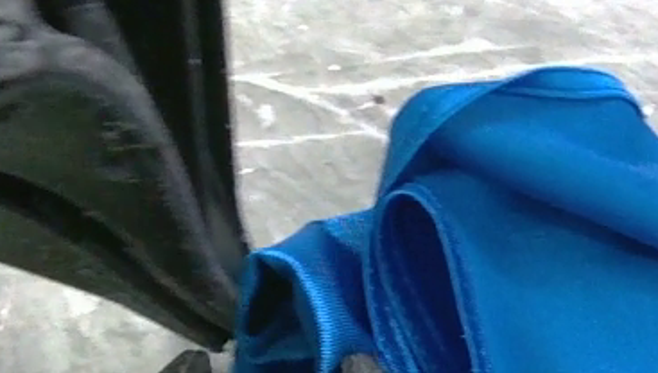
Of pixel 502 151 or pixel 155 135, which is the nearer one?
pixel 155 135

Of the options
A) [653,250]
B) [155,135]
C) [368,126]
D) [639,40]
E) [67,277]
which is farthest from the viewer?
[639,40]

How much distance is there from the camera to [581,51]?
259mm

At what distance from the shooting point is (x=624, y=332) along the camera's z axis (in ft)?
0.579

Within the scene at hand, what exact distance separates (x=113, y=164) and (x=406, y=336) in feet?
0.296

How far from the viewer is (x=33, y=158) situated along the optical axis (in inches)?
3.72

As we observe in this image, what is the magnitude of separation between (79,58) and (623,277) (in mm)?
149

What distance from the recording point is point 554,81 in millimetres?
209

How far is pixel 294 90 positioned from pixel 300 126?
0.052 feet

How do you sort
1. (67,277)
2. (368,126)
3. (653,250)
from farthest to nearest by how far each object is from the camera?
(368,126)
(653,250)
(67,277)

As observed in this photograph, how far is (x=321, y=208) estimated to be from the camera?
0.221 meters

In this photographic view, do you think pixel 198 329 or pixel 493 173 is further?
pixel 493 173

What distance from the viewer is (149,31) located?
136mm

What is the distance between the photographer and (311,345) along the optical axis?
15.6 cm

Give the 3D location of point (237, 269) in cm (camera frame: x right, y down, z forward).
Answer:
(-1.9, 1.7, 15.6)

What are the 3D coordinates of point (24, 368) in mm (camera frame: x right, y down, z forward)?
(-78, 46, 192)

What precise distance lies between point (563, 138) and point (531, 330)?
51mm

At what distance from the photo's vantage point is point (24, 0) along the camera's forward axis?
65mm

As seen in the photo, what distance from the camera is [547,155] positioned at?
192mm

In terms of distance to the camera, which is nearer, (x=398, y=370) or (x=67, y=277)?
(x=67, y=277)

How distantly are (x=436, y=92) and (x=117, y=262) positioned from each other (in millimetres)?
100

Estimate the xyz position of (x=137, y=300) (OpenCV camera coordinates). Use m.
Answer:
(-0.035, 0.021, 0.138)

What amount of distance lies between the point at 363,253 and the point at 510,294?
0.036m
